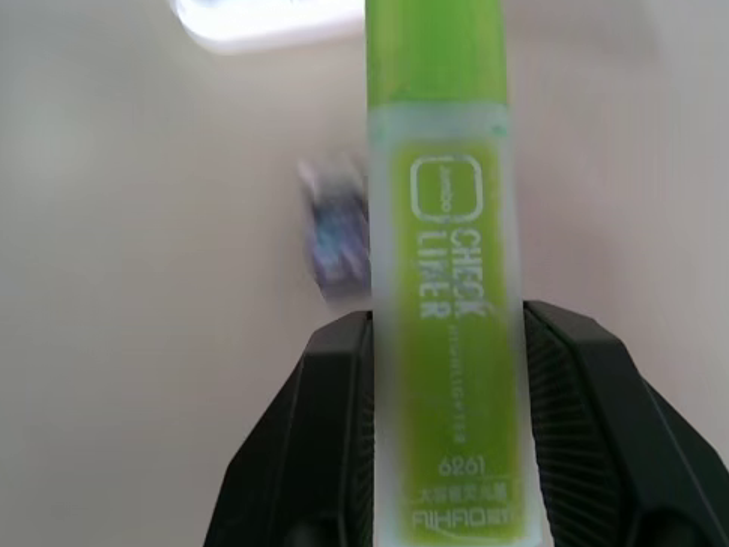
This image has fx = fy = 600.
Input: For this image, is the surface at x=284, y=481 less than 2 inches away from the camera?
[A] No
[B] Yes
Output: [A]
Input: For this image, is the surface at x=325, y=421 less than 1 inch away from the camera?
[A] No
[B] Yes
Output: [A]
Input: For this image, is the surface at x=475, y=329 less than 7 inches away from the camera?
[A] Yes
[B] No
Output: [A]
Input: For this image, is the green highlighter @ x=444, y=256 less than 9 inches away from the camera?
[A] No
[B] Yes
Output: [B]
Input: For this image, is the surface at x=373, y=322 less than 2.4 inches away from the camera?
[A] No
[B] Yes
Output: [A]
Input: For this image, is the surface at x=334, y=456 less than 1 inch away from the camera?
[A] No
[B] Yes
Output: [A]
